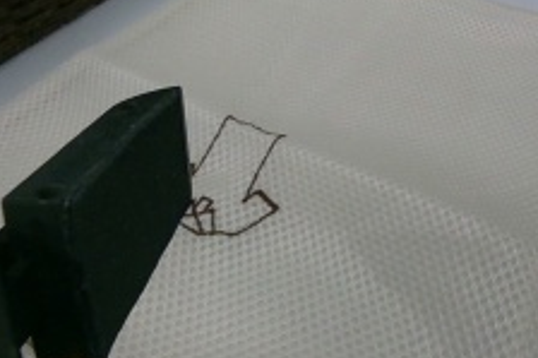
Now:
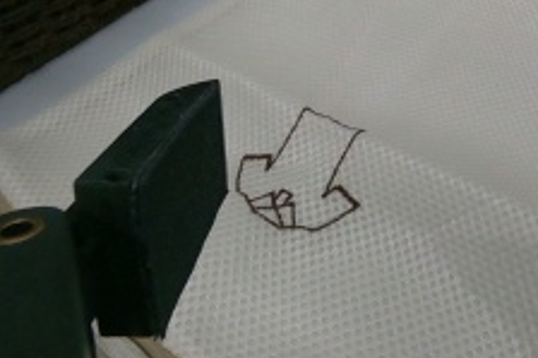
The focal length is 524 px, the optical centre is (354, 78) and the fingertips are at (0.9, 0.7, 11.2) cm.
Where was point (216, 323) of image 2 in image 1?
[130, 331]
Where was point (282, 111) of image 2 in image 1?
[205, 120]
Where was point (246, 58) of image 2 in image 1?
[173, 71]
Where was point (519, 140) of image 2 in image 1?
[437, 138]
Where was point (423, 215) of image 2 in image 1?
[340, 214]
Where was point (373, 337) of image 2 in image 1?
[287, 335]
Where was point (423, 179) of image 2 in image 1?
[340, 179]
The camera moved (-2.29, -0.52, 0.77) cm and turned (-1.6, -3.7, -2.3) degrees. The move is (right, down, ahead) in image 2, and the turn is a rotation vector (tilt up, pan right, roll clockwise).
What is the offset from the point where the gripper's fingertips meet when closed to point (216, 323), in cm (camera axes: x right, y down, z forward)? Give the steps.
Match in image 1: (130, 331)
Lens distortion: small
Corrected for the turn = (130, 331) rotated by (1.6, 3.7, 2.3) degrees = (162, 299)
Parallax in x = 162 - 216 = -54 px
Pixels from centre = 162 - 354 = -192 px
Depth = (focal length * move right - pixels from centre * move ahead) / parallax = (524 * (-2.29) - (-192) * 0.77) / (-54) = (-1199.96 - (-147.84)) / (-54) = -1052.12 / (-54) = 19.5 cm
Right of the camera = (x - centre x) * depth / focal length = (216 - 354) * 19.5 / 524 = -5.1 cm
Down from the camera = (y - centre y) * depth / focal length = (323 - 78) * 19.5 / 524 = 9.1 cm
Offset = (right, down, depth) - fingertips = (-5.1, 9.1, 19.5) - (0.9, 0.7, 11.2) = (-6.0, 8.4, 8.3) cm
Would the fingertips close on that exact spot? no
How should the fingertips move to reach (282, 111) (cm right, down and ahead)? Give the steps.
Match in image 1: (205, 120)
Lens distortion: small
Corrected for the turn = (205, 120) rotated by (1.6, 3.7, 2.3) degrees = (240, 100)
Parallax in x = 240 - 282 = -42 px
Pixels from centre = 240 - 354 = -114 px
Depth = (focal length * move right - pixels from centre * move ahead) / parallax = (524 * (-2.29) - (-114) * 0.77) / (-42) = (-1199.96 - (-87.78)) / (-42) = -1112.18 / (-42) = 26.5 cm
Right of the camera = (x - centre x) * depth / focal length = (282 - 354) * 26.5 / 524 = -3.6 cm
Down from the camera = (y - centre y) * depth / focal length = (111 - 78) * 26.5 / 524 = 1.7 cm
Offset = (right, down, depth) - fingertips = (-3.6, 1.7, 26.5) - (0.9, 0.7, 11.2) = (-4.5, 1.0, 15.3) cm
Would the fingertips close on that exact spot? no
